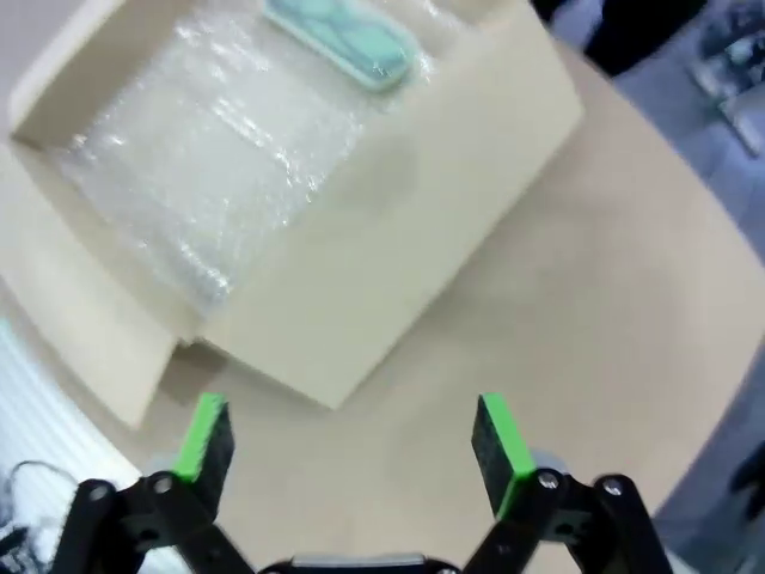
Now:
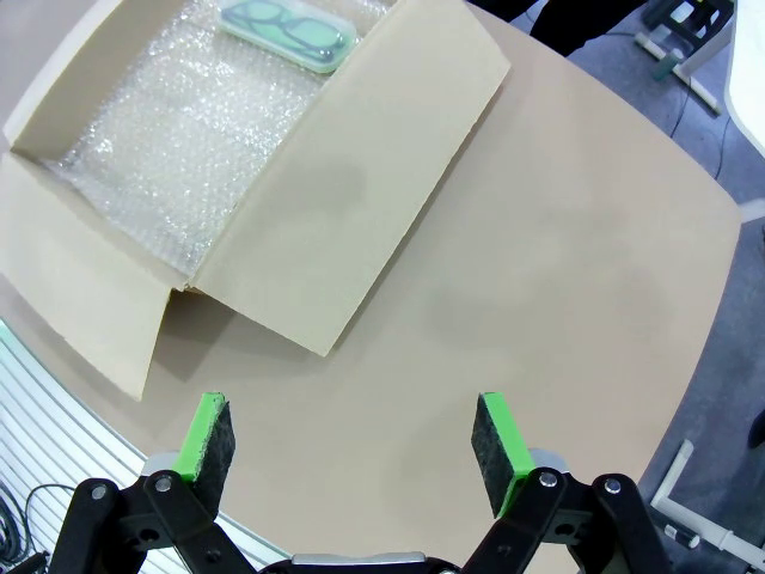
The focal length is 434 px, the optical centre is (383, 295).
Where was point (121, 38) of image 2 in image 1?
[146, 15]
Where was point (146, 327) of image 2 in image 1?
[150, 372]
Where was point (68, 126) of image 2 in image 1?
[78, 110]
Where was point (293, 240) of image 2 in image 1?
[321, 299]
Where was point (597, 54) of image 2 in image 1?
[646, 76]
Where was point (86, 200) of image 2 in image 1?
[91, 205]
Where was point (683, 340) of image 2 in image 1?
[695, 426]
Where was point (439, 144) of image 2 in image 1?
[495, 200]
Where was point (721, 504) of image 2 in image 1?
[690, 544]
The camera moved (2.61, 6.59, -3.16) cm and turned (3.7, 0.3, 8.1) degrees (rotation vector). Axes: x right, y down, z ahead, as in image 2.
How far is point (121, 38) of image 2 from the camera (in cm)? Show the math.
Same point in image 1: (146, 15)
Lens distortion: too large to triangulate
Depth by eye ~ 32.7 cm
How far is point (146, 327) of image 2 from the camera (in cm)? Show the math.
Same point in image 1: (150, 372)
Lens distortion: too large to triangulate
Depth by eye ~ 28.3 cm
